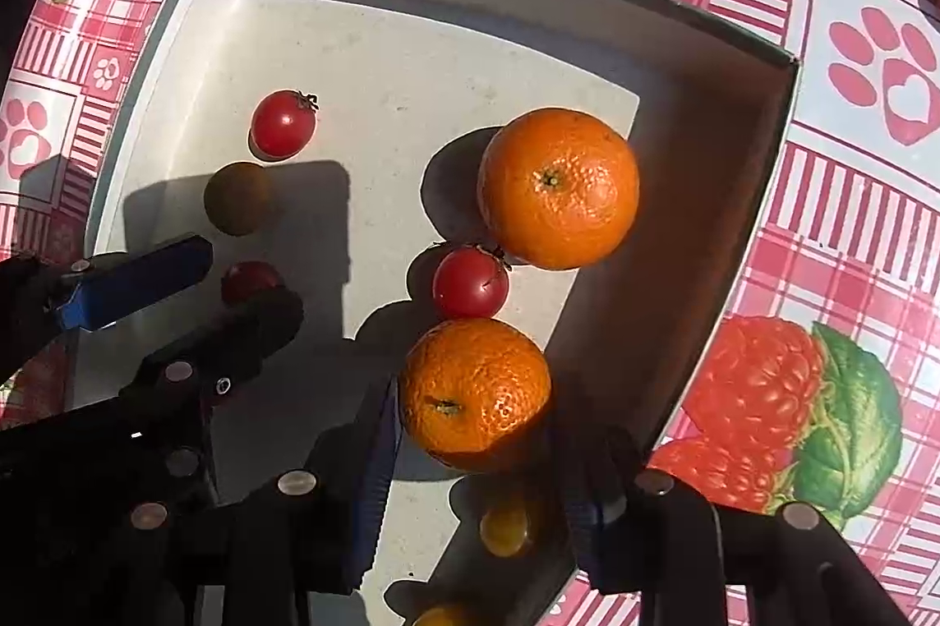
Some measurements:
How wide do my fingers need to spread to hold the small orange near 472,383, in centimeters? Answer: 3.2 cm.
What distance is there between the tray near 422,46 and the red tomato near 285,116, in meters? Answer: 0.050 m.
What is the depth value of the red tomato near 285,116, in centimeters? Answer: 14.9 cm.
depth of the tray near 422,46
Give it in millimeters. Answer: 154 mm.
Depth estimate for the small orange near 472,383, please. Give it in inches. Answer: 4.2 in.
